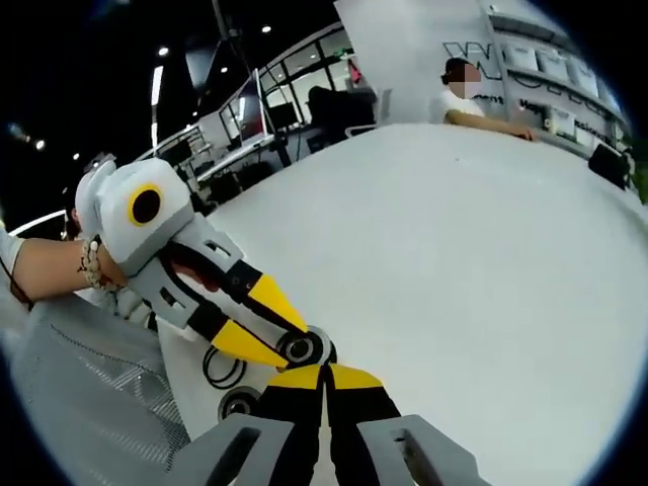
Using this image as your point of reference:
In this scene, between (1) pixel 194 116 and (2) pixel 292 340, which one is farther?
(1) pixel 194 116

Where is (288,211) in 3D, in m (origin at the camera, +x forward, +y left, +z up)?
(0.356, 0.065, 0.080)

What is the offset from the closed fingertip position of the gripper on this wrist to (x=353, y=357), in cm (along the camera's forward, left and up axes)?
(1.4, -1.6, -0.9)

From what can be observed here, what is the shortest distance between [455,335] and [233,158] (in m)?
0.641

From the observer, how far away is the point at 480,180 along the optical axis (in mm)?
280

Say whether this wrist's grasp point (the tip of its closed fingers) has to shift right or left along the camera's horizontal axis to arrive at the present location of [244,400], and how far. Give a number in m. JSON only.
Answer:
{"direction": "left", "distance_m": 0.057}

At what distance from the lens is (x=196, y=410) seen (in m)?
0.123

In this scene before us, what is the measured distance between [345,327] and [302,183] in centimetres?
37.4

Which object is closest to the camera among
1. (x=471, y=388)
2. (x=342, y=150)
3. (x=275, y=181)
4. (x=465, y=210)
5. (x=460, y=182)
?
(x=471, y=388)

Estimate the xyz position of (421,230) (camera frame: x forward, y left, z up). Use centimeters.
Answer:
(22.3, -10.8, 3.1)

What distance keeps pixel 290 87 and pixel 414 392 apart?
4.130m

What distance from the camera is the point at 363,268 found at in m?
0.204

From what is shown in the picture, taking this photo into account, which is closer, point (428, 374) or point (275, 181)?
point (428, 374)

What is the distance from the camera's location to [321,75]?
247.4cm

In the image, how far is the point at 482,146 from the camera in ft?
1.407

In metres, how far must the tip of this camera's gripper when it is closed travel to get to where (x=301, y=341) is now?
0.024

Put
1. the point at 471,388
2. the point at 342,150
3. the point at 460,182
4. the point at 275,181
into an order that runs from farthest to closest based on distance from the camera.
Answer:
the point at 342,150 > the point at 275,181 > the point at 460,182 > the point at 471,388

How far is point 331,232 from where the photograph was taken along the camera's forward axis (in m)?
0.268

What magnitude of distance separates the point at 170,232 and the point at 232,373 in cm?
12.1

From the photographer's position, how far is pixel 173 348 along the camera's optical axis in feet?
0.599

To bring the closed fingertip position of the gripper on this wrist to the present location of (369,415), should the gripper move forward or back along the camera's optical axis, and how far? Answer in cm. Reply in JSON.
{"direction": "back", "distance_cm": 6.8}

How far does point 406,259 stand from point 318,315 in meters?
0.098

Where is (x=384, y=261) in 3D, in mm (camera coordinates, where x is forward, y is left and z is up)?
(203, -56, -4)

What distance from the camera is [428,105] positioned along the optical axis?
57.45 inches

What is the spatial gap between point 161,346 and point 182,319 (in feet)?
0.487

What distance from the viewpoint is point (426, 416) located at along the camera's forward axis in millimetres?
92

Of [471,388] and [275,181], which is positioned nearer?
[471,388]
